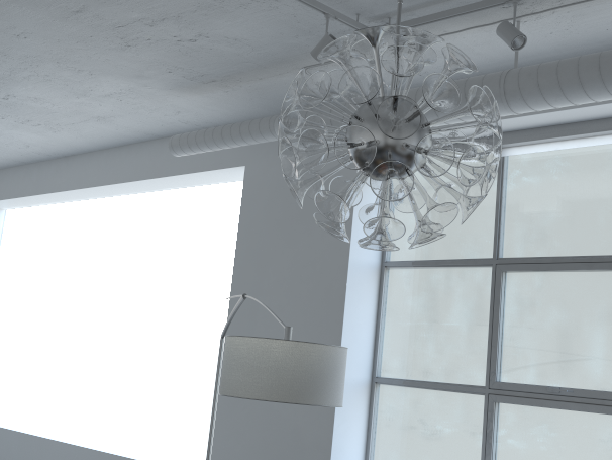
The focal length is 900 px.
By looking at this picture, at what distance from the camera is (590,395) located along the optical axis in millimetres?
4870

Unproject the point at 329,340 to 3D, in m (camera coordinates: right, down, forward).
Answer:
(0.16, 0.71, 5.86)

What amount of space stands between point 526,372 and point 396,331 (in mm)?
2944

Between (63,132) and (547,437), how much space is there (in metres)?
11.7

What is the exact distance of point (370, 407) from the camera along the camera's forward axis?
19.5 ft

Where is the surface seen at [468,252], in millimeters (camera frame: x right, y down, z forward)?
(2982, 405, 16477)

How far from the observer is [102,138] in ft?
25.9

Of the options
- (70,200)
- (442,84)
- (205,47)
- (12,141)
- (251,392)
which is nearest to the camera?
(442,84)

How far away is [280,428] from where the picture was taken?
6.04 metres

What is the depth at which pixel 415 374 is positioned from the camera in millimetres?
15442

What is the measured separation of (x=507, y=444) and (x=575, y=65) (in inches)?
513

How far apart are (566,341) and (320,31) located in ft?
44.0

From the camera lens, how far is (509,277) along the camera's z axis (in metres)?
17.0

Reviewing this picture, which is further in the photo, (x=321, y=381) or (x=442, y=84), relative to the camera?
(x=321, y=381)

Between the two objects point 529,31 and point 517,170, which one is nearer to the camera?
point 529,31

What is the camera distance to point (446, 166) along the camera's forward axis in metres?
1.98

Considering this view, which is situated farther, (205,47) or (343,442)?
(343,442)

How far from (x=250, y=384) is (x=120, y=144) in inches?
215

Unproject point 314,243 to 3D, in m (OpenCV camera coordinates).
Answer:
(0.06, 0.09, 6.13)

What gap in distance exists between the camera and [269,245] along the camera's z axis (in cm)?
645

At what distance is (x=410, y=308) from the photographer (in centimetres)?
1597

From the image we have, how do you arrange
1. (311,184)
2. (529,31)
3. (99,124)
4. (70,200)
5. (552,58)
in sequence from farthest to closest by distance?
(70,200), (99,124), (552,58), (529,31), (311,184)

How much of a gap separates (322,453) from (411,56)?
163 inches
